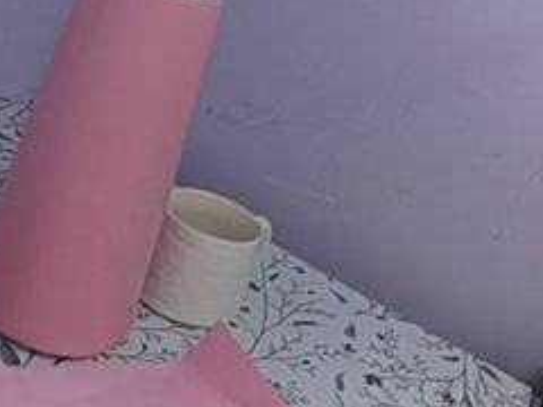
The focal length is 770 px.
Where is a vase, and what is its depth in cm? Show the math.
Position in the image: (105, 141)
Endpoints: (23, 138), (172, 184)
Size in pixels = √((172 - 23)² + (184 - 138)²) = 156 px
Physical size ≈ 10.4 cm
Depth = focal length · physical size / size in pixels = 770 · 10.4 / 156 = 51.3 cm
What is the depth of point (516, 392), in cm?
72.1
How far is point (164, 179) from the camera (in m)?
0.505
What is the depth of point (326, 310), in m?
0.744
